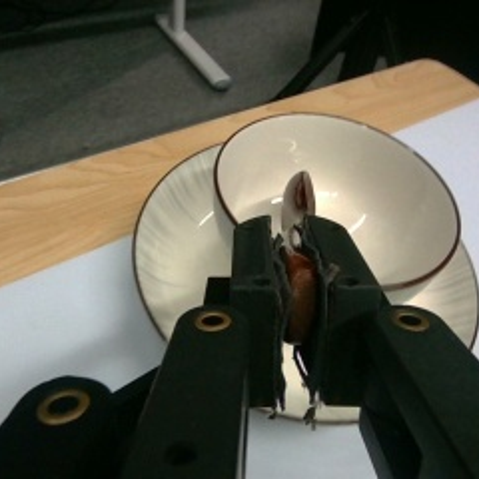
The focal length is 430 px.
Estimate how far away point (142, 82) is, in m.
1.421
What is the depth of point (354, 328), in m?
0.082
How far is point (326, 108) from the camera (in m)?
0.404
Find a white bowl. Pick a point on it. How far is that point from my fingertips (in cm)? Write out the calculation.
Where the fingertips would meet: pixel (285, 264), depth ~ 11.2 cm
White bowl: pixel (382, 192), depth ~ 23.2 cm
Forward = object depth - fingertip depth = 23.2 - 11.2 = 12.0 cm
Right of the fingertips ~ 6.4 cm
Down from the fingertips ~ -3.2 cm
Total distance = sqrt(forward**2 + right**2 + down**2) = sqrt(12.0**2 + 6.4**2 + (-3.2)**2) = 14.0 cm
